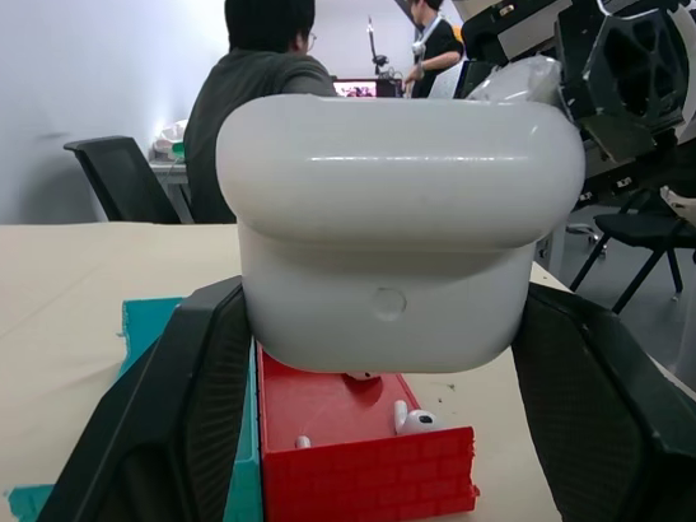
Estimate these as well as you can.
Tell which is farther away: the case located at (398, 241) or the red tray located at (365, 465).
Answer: red tray
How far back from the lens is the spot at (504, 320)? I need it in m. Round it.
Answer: 0.09
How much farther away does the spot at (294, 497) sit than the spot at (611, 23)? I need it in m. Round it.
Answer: 0.10
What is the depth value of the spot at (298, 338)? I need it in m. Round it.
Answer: 0.09
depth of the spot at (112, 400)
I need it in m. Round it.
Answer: 0.06
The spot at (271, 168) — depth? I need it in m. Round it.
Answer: 0.07
